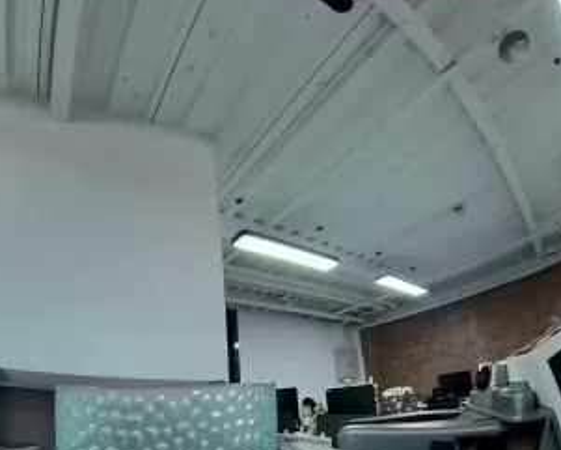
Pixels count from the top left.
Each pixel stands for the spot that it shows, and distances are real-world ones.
Distance (the spot at 353,251, the spot at 62,66) ... 343.9 centimetres
sensor-to-spot at 259,142 distance ... 212.4 centimetres
closest to lens, the spot at 58,359 or the spot at 353,251 ... the spot at 58,359
the spot at 228,99 depth (from camera) ... 179.6 centimetres
3D dist the spot at 54,232 to the spot at 114,217 ... 29.4 centimetres
